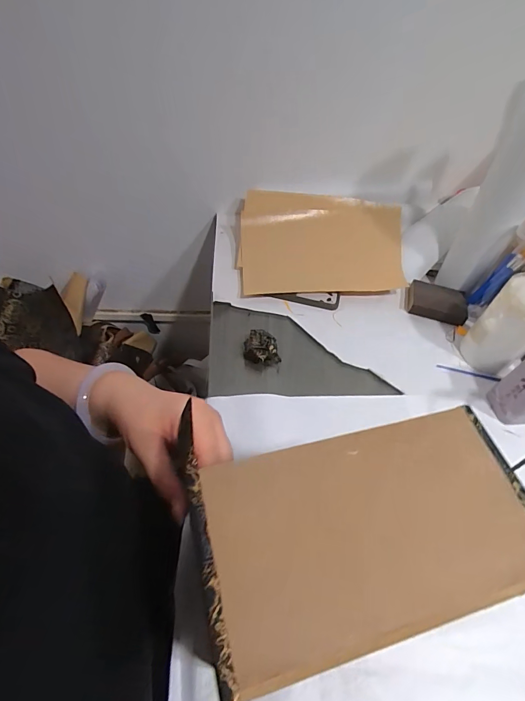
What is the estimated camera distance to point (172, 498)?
0.290 m

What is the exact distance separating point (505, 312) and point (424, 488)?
432mm

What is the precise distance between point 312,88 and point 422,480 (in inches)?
19.25

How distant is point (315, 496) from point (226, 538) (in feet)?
0.188

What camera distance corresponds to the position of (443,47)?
1.655ft

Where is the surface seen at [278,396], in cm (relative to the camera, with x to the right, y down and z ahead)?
(2.4, 6.7, 55.6)

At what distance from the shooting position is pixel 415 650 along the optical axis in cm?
40.0

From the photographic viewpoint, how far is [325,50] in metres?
0.414

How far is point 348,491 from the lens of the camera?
0.752 ft

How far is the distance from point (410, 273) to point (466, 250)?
0.101 m

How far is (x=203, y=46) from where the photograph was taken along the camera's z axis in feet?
1.418

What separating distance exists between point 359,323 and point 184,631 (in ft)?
1.655

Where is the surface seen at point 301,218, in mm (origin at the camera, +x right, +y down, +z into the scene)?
(76, -255, 730)

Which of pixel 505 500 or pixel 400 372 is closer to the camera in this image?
pixel 505 500

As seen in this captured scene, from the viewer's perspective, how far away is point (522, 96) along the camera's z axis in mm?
564

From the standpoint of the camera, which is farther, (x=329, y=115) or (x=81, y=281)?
(x=81, y=281)

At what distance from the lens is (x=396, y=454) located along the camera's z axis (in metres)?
0.244

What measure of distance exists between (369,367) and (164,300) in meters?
0.646

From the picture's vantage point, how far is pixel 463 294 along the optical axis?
2.322 ft

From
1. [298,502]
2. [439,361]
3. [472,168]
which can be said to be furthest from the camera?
[472,168]

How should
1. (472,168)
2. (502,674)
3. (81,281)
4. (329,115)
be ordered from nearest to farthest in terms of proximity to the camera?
(502,674) < (329,115) < (472,168) < (81,281)

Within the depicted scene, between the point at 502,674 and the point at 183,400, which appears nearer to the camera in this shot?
the point at 183,400

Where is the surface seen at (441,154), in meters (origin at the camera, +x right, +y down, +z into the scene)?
(0.353, -0.386, 0.746)
